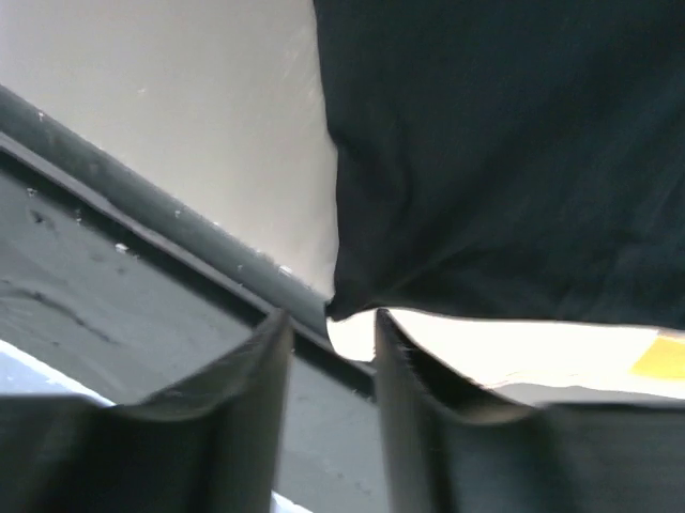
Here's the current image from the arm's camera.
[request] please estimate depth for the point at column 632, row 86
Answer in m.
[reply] 0.111
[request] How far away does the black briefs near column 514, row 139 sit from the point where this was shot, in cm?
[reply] 12.4
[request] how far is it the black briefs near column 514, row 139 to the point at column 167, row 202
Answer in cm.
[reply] 13.5
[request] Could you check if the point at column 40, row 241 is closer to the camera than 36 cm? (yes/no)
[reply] yes
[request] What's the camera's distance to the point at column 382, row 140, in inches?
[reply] 5.3
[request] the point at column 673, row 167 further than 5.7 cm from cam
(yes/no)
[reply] yes
